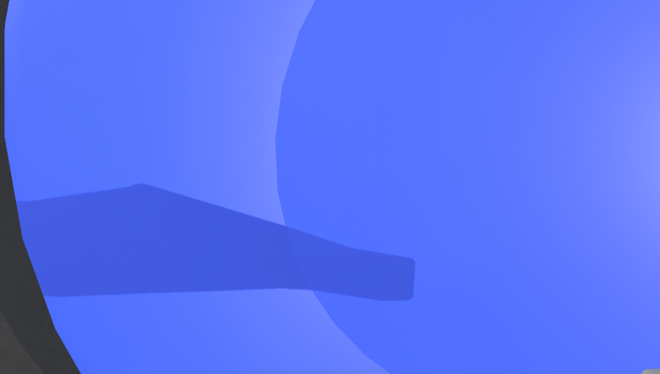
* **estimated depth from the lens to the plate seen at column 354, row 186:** 4.8 inches
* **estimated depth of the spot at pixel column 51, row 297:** 4.4 inches
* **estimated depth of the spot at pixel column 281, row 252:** 4.9 inches
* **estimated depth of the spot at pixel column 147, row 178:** 4.4 inches
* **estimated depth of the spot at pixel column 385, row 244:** 4.9 inches
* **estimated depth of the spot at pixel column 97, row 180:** 4.3 inches
